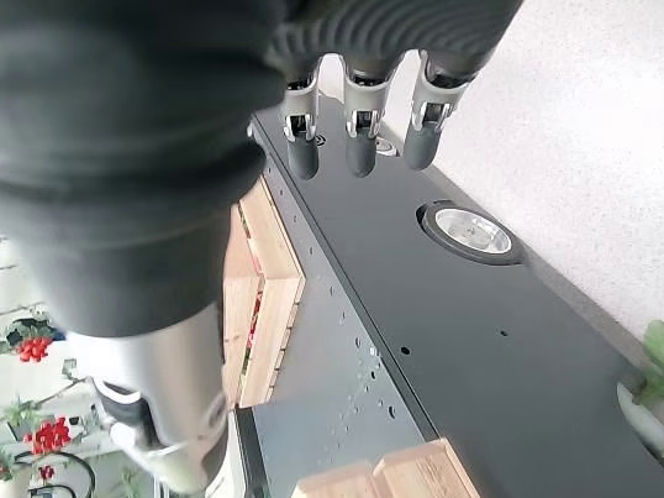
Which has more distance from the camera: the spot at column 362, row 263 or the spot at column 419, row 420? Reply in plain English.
Given the spot at column 419, row 420 and the spot at column 362, row 263, the farther one from the lens is the spot at column 362, row 263.
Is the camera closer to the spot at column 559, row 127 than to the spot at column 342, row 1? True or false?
false
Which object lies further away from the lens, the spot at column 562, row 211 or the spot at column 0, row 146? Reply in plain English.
Comparing how far the spot at column 562, row 211 and the spot at column 0, row 146 are from the camera, the farther is the spot at column 562, row 211.
